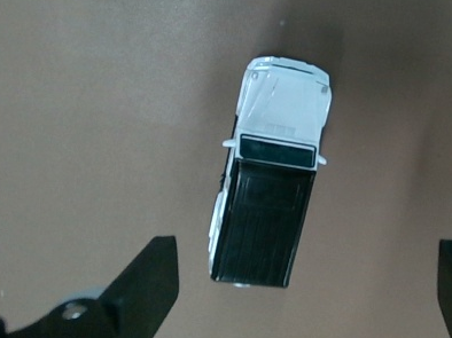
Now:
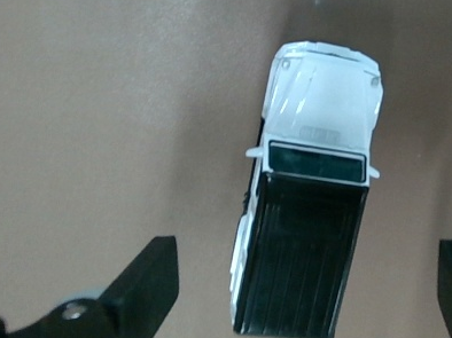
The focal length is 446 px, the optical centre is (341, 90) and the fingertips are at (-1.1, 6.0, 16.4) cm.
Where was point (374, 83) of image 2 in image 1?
[324, 90]
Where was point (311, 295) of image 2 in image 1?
[270, 252]
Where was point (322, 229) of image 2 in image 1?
[280, 202]
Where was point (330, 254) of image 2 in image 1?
[286, 221]
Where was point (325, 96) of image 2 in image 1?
[285, 101]
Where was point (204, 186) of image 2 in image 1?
[189, 168]
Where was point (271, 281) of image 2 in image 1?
[240, 241]
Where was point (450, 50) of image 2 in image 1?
[390, 62]
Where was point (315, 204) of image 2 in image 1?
[275, 183]
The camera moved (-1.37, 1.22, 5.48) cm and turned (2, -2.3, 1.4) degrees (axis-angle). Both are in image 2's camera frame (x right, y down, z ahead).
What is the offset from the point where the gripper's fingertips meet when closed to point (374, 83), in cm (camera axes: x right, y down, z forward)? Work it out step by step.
Same point in image 1: (324, 90)
Lens distortion: small
With the camera's turn undone = (324, 90) rotated by (-2, 2.3, -1.4) degrees = (342, 106)
Shift in x = 342 − 374 = -32 px
Pixels from centre = 342 − 341 = 1 px
Depth = (focal length × move right − pixels from centre × move ahead) ÷ shift = (446 × (-1.37) − 1 × 5.48) ÷ (-32) = (-611.02 − 5.48) ÷ (-32) = -616.5 ÷ (-32) = 19.3 cm
Right of the camera = (x − centre x) × depth ÷ focal length = (374 − 341) × 19.3 ÷ 446 = 1.4 cm
Down from the camera = (y − centre y) × depth ÷ focal length = (83 − 90) × 19.3 ÷ 446 = -0.3 cm
Offset = (right, down, depth) − fingertips = (1.4, -0.3, 19.3) − (-1.1, 6.0, 16.4) = (2.5, -6.3, 2.9) cm
Between the fingers? no
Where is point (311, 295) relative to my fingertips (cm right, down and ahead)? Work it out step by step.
Same point in image 1: (270, 252)
Lens distortion: small
With the camera's turn undone = (270, 252) rotated by (-2, 2.3, -1.4) degrees = (292, 270)
Shift in y = 270 − 295 = -25 px
Pixels from centre = 270 − 90 = 180 px
Depth = (focal length × move down − pixels from centre × move ahead) ÷ shift = (446 × 1.22 − 180 × 5.48) ÷ (-25) = (544.12 − 986.4) ÷ (-25) = -442.28 ÷ (-25) = 17.7 cm
Right of the camera = (x − centre x) × depth ÷ focal length = (311 − 341) × 17.7 ÷ 446 = -1.2 cm
Down from the camera = (y − centre y) × depth ÷ focal length = (295 − 90) × 17.7 ÷ 446 = 8.1 cm
Offset = (right, down, depth) − fingertips = (-1.2, 8.1, 17.7) − (-1.1, 6.0, 16.4) = (-0.1, 2.1, 1.3) cm
Between the fingers? no
